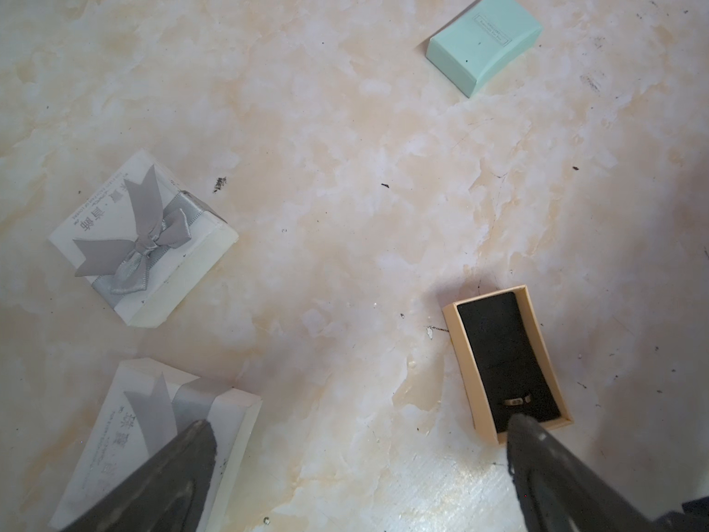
Measured from the fingertips in the gripper frame, the white ribboned box near (101, 219) lies 15.0 centimeters to the left, 2.8 centimeters up and 11.0 centimeters forward.
For a straight-on approach to the mint-green block near (497, 29), shift the end effector 11.0 centimeters to the right and 13.2 centimeters up.
The tan box near (500, 347) is positioned to the gripper's right.
For the fingertips to be even with the mint-green block near (497, 29), the arm must advance 23.3 centimeters.
